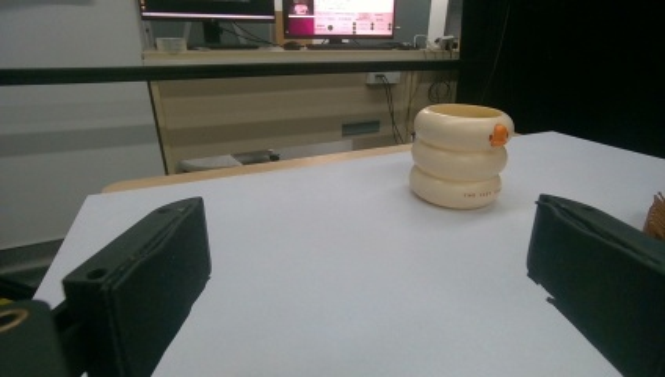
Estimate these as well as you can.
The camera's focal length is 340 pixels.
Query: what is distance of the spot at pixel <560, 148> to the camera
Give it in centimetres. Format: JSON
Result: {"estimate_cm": 58.2}
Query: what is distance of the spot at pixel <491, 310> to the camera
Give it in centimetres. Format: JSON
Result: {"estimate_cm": 23.2}
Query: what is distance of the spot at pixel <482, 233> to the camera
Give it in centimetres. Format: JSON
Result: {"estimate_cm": 32.6}
